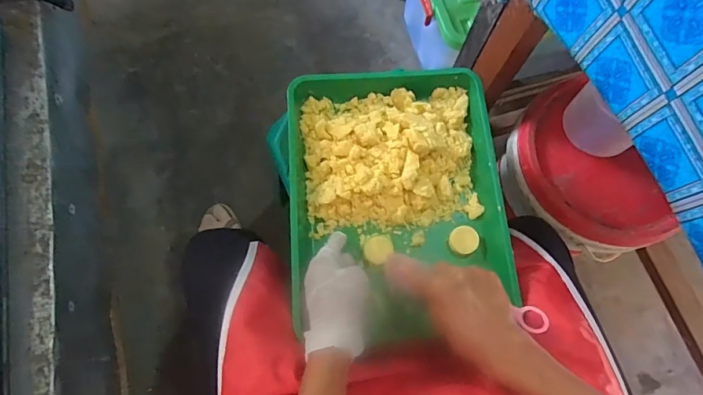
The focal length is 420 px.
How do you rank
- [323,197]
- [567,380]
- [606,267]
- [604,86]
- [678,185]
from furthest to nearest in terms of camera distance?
[606,267] → [323,197] → [604,86] → [678,185] → [567,380]

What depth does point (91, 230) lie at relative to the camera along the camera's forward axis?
2.278 feet

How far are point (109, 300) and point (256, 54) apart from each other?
76.4cm

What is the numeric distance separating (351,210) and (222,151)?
552 mm

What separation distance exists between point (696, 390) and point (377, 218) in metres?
0.91

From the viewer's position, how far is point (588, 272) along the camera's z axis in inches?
39.63

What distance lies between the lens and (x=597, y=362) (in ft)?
1.43

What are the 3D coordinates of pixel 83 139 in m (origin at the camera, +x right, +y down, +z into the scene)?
(-0.465, -0.100, 0.721)

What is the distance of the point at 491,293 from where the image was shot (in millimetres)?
418

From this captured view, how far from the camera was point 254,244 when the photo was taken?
558 mm

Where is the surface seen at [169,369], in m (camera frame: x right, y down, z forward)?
(-0.411, 0.388, 0.937)

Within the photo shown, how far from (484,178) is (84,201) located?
635mm

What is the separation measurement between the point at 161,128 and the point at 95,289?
54.6cm

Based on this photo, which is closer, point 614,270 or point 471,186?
point 471,186

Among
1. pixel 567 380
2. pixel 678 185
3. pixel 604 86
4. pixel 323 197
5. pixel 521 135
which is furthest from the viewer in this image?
pixel 521 135

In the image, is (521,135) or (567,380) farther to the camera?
(521,135)

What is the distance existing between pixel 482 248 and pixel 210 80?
2.983 feet

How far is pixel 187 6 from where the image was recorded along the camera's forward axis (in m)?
1.18

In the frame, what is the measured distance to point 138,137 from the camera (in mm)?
1057

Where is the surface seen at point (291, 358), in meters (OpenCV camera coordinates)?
(-0.064, 0.172, 0.443)

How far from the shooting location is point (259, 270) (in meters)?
0.51

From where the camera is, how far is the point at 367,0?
121.0cm

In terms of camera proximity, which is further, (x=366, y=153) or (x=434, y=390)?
(x=366, y=153)
